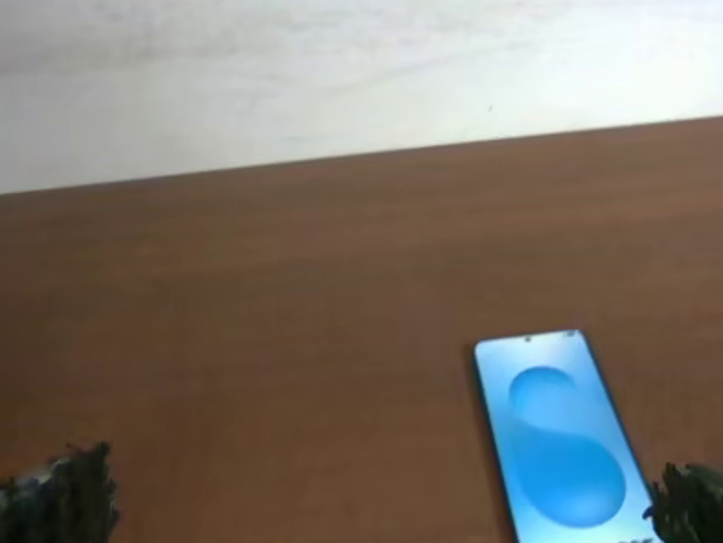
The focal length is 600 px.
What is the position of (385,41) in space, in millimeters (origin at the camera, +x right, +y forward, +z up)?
(22, 527, 202)

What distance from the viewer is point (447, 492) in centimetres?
32.8

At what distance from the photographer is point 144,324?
17.94 inches

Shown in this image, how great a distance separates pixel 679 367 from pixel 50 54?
21.77 inches

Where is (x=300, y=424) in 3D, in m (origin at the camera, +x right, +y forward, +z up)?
(-0.037, 0.374, -0.095)

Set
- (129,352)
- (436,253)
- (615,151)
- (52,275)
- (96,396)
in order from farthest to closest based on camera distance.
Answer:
(615,151) > (52,275) > (436,253) > (129,352) > (96,396)

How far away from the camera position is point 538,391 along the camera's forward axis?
1.180ft

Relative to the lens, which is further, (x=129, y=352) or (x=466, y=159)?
(x=466, y=159)

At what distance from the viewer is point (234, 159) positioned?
600 mm

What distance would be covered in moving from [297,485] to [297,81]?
0.360 m

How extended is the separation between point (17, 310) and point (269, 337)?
213 mm

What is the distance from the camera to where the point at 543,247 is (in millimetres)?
468

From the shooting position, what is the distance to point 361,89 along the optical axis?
1.822 ft

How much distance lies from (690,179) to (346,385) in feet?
1.186

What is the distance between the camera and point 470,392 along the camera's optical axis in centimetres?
37.5

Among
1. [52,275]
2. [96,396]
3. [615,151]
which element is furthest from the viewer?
[615,151]

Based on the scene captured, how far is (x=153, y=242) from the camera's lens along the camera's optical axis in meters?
0.531

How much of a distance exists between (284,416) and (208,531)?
0.079m

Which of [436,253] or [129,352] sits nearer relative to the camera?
[129,352]

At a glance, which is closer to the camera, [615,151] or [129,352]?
[129,352]

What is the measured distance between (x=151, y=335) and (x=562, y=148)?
40.6 centimetres

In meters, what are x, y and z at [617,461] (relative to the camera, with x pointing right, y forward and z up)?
(0.142, 0.320, -0.105)

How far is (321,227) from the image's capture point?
52.1 centimetres
